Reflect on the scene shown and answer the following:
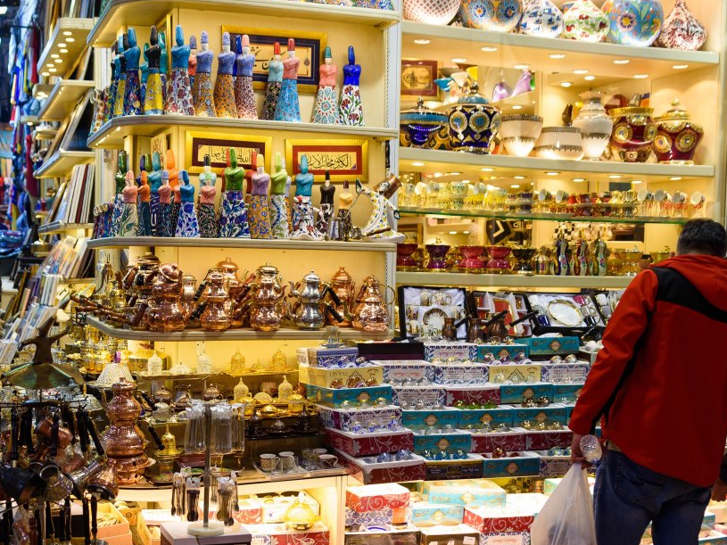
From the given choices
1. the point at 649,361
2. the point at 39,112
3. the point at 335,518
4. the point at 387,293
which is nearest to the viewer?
the point at 649,361

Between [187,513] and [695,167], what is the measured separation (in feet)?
12.8

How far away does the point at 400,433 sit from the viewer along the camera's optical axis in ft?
13.8

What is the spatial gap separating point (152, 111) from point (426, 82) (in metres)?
1.99

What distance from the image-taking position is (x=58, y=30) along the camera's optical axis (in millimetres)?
6865

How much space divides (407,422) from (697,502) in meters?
1.29

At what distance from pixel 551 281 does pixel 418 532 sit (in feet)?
7.14

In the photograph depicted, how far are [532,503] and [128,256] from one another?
222 centimetres

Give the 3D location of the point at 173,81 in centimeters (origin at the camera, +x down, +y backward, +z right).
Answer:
(-85, -451, -85)

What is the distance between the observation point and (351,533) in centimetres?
409

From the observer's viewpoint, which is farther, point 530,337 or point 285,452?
point 530,337

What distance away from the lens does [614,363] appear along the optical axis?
11.2ft

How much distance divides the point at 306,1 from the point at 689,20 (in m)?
2.60

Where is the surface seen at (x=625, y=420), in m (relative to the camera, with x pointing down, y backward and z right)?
(0.51, -3.45, 0.90)

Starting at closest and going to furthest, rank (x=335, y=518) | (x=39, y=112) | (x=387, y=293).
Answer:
1. (x=335, y=518)
2. (x=387, y=293)
3. (x=39, y=112)

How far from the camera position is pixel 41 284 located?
7.21 meters

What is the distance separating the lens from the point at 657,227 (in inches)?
249

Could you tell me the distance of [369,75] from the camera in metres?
5.07

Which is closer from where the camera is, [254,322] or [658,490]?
[658,490]

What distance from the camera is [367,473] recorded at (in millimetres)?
4000

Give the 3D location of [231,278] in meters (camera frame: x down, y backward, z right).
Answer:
(0.03, -4.56, -0.60)

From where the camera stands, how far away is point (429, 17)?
5565 mm

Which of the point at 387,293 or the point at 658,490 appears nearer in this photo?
the point at 658,490
